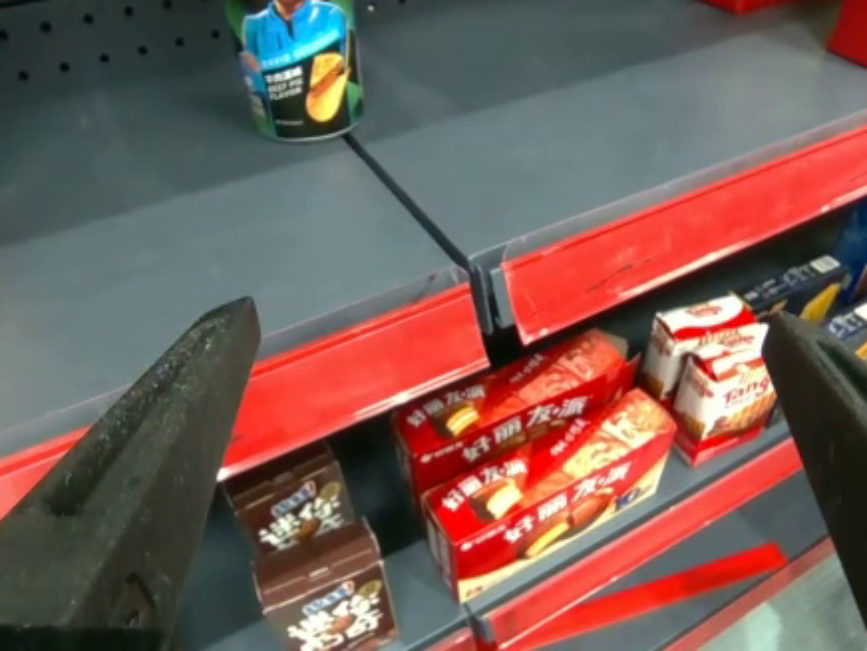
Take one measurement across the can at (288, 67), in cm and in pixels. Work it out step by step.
Physical size ≈ 6.3 cm
Edges: (242, 72), (359, 61)
Apparent size = √((359 − 242)² + (72 − 61)²) = 118 px
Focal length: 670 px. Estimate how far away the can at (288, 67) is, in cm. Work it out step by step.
Depth = focal length × physical size / apparent size = 670 × 6.3 / 118 = 35.8 cm
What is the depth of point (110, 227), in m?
0.334
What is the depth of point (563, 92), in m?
0.409
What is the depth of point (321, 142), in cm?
38.9
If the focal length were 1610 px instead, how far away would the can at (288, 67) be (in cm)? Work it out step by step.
Depth = focal length × physical size / apparent size = 1610 × 6.3 / 118 = 86.0 cm
